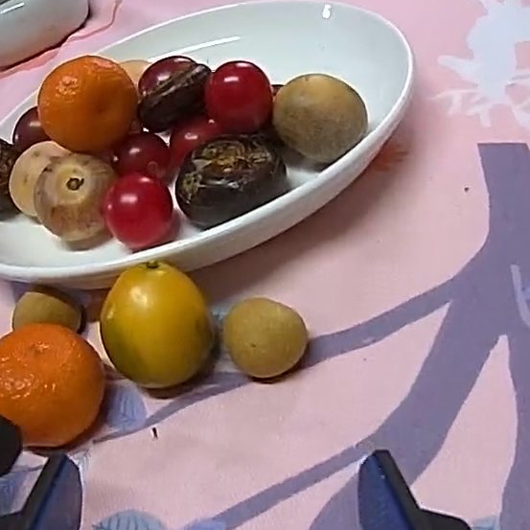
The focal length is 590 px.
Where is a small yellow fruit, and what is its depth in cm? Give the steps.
Pixel: (158, 327)
Edge pixels: (135, 265), (175, 385)
Apparent size = sqrt((175 - 135)^2 + (385 - 265)^2) = 126 px
Physical size: about 4.2 cm
Distance = focal length * physical size / apparent size = 590 * 4.2 / 126 = 19.7 cm
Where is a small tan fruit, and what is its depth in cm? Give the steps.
Pixel: (265, 335)
Edge pixels: (245, 300), (285, 373)
Apparent size = sqrt((285 - 245)^2 + (373 - 300)^2) = 83 px
Physical size: about 2.7 cm
Distance = focal length * physical size / apparent size = 590 * 2.7 / 83 = 19.2 cm
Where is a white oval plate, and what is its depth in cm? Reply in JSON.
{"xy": [290, 37], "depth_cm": 33.5}
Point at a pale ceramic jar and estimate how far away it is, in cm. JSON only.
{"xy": [25, 11], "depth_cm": 52.2}
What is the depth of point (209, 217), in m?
0.239
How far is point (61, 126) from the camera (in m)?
0.252
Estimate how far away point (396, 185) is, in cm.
24.1
